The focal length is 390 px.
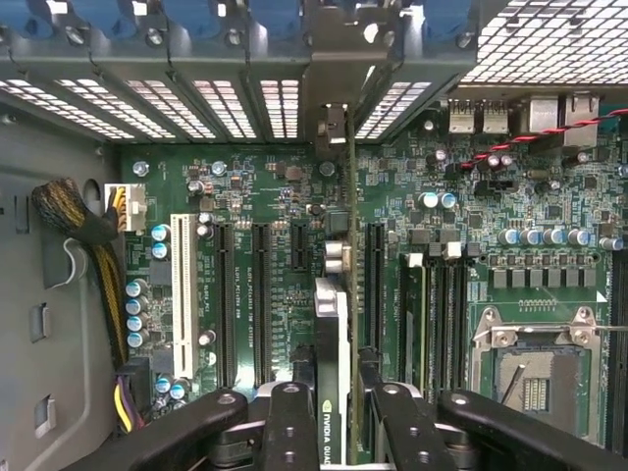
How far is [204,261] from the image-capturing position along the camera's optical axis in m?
0.210

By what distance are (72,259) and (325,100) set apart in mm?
124

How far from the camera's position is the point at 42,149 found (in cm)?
15.2

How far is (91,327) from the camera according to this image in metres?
0.188

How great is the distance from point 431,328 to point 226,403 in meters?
0.147

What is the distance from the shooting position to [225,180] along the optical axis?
0.688 feet

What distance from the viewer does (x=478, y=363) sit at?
0.717 ft

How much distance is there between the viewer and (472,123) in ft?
0.647

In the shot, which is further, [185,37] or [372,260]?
[372,260]

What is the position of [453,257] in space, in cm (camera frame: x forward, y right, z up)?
(20.0, 7.3, -0.9)

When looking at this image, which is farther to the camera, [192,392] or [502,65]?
[192,392]

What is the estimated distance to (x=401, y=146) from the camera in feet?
0.698

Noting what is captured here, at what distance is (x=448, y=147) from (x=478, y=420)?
0.512 feet

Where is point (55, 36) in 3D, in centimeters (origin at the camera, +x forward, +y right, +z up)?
(9.8, -6.6, 5.2)

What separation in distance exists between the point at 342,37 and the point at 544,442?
107 mm

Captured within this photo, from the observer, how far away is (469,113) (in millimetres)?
196

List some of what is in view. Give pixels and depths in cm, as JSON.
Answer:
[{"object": "green motherboard", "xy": [245, 172], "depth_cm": 21.0}]
